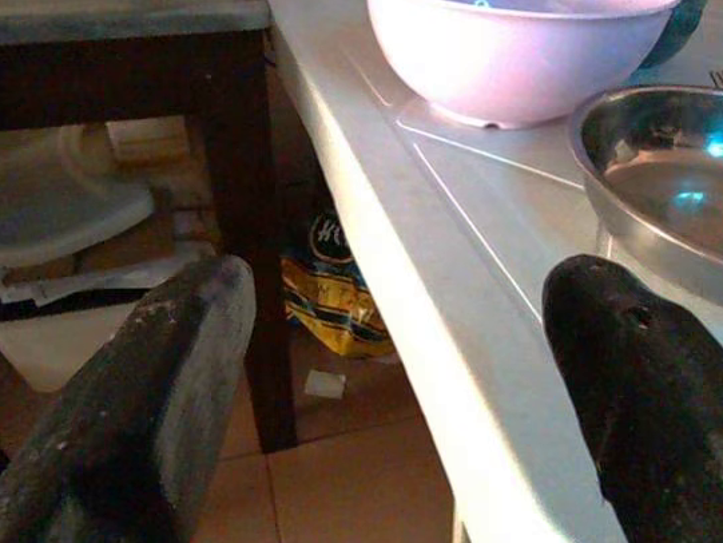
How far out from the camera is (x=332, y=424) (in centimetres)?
87.2

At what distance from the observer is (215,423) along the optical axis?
8.0cm

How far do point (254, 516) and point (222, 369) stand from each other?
0.784 metres

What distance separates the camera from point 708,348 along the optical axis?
2.68 inches

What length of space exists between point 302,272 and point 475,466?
726 millimetres

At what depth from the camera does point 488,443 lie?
14.5cm

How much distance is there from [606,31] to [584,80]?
0.024 metres

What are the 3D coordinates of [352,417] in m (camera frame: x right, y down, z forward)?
(-0.015, 0.235, 0.881)

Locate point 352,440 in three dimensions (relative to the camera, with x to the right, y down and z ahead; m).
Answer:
(-0.014, 0.265, 0.858)

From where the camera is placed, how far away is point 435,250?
7.79 inches

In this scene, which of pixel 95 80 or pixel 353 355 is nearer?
pixel 95 80

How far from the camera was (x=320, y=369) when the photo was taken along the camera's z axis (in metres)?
0.926

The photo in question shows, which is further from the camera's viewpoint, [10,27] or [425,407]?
[10,27]

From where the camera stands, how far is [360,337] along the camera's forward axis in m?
0.837

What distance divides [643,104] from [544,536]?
17.8cm

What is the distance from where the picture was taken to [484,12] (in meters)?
0.211

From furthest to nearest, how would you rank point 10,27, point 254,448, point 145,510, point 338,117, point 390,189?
point 254,448
point 10,27
point 338,117
point 390,189
point 145,510
